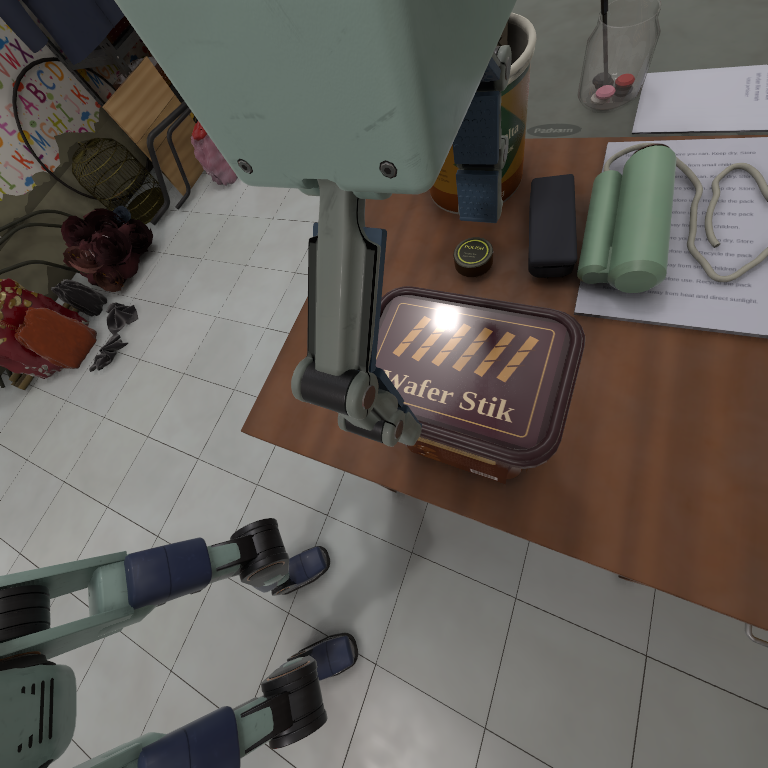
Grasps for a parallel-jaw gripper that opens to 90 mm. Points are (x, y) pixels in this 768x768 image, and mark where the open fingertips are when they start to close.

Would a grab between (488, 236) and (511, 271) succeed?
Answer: No

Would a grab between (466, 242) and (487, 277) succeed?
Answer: Yes

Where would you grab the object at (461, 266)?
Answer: [[447, 264], [500, 256]]

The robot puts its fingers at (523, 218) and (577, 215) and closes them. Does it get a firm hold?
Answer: Yes

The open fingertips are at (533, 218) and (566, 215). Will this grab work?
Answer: No

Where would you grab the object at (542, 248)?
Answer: [[524, 235], [577, 230]]

